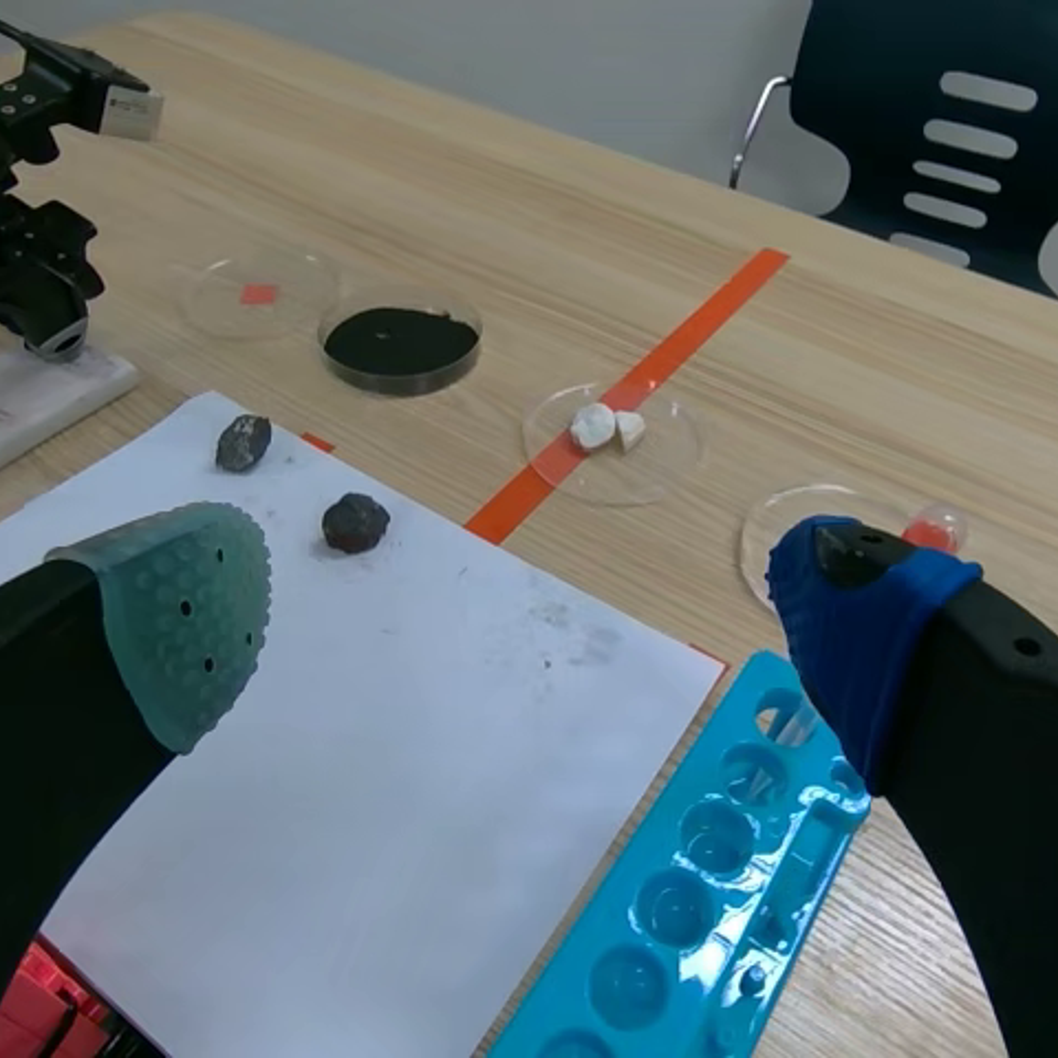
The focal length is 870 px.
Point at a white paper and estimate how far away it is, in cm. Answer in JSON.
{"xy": [340, 880], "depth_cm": 28.0}
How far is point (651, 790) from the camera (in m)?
0.309
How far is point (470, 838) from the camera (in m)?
0.292
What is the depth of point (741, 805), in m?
0.257
